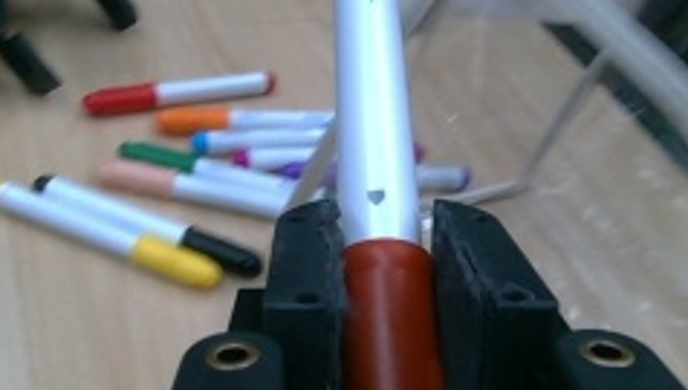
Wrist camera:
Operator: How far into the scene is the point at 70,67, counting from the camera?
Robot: Roughly 43.4cm.
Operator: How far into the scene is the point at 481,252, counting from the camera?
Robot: Roughly 8.8cm.
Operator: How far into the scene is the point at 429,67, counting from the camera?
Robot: Roughly 54.7cm.
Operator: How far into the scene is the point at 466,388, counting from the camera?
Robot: Roughly 8.1cm.
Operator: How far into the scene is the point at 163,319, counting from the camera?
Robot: Roughly 32.1cm.
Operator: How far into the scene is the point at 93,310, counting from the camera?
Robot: Roughly 31.5cm.
